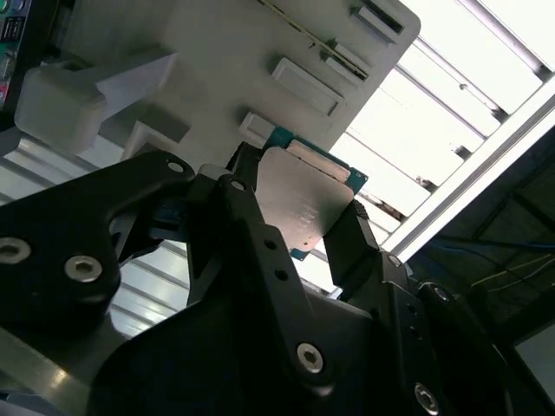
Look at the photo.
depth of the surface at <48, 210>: 2.8 inches
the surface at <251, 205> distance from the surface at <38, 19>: 9.6 inches
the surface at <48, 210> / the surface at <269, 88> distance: 8.6 inches
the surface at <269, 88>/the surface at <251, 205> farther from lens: the surface at <269, 88>
